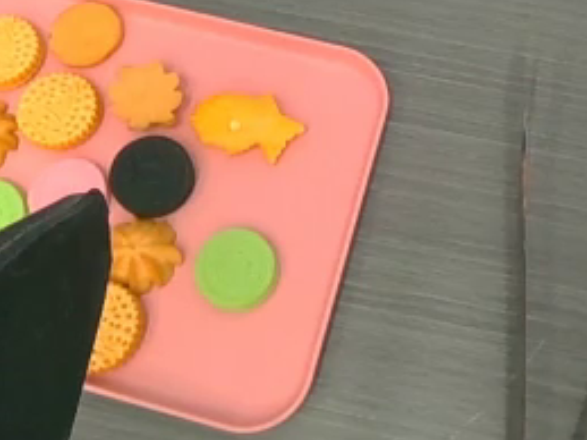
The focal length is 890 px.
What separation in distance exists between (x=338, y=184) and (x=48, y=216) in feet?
1.218

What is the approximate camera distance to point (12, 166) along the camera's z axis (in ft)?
1.715

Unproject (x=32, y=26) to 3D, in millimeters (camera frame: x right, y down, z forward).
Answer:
(-155, -117, 537)

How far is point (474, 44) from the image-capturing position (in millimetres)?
519

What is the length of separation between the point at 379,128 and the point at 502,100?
0.075 m

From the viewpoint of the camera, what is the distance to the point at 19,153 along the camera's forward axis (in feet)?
1.720

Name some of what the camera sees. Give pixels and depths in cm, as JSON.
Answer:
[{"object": "tray", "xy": [311, 216], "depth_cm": 49.7}]

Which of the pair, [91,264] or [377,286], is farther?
[377,286]

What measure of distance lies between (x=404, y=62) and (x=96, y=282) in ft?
1.305

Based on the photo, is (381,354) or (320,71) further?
(320,71)

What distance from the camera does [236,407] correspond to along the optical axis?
1.556ft

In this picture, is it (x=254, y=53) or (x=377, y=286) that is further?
(x=254, y=53)

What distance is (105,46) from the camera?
0.530 m

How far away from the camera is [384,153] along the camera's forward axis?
50.6 cm

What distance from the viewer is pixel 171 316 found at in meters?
0.490

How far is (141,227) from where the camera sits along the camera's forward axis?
0.499 m

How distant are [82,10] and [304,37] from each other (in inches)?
5.30

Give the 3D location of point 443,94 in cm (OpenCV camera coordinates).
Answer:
(8.8, -7.4, 51.2)
